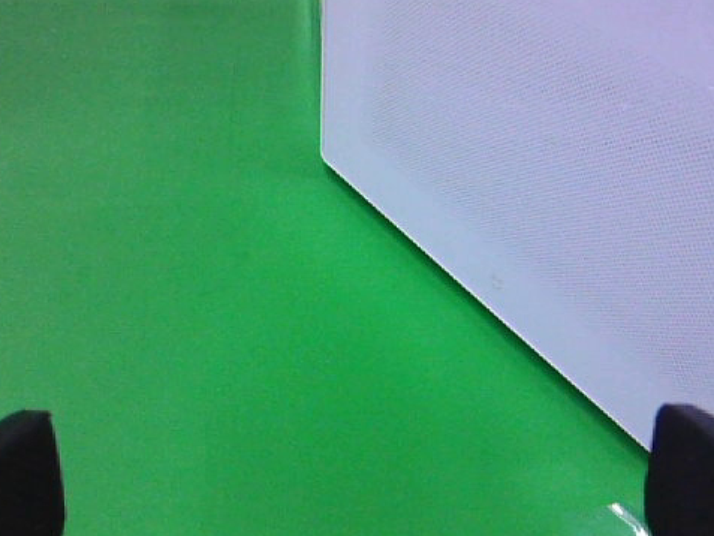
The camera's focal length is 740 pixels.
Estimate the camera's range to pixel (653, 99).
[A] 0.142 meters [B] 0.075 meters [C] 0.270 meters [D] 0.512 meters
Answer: C
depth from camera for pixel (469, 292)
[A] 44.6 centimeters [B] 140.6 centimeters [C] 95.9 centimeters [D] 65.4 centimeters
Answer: A
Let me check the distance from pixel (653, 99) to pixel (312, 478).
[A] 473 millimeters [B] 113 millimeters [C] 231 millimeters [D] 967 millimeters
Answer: C
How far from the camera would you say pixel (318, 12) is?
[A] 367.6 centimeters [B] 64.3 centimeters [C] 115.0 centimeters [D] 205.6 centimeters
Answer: B
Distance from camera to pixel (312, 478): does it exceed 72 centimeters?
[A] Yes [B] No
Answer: B
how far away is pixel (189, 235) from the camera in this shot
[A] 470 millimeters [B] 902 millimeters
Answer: A
